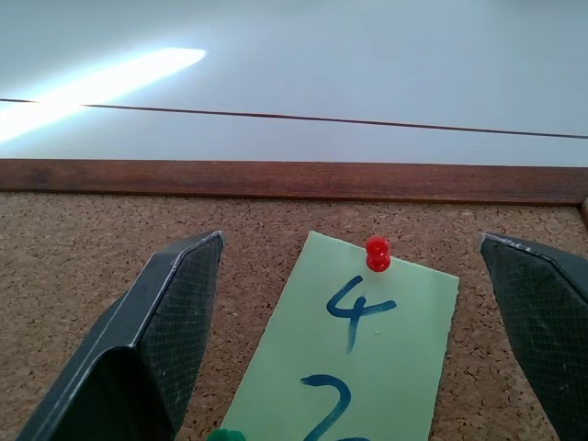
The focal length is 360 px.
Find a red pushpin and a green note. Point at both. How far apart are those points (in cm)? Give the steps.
Red pushpin: at (376, 254), depth ≈ 12.3 cm
Green note: at (355, 353), depth ≈ 10.9 cm
Offset across the image ≈ 3.0 cm
Depth offset = 12.3 - 10.9 = 1.4 cm
Total distance = √(offset across the image² + depth offset²) = √(3.0² + 1.4²) = 3.3 cm
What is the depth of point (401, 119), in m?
0.186
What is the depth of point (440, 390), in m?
0.101
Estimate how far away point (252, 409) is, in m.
0.102
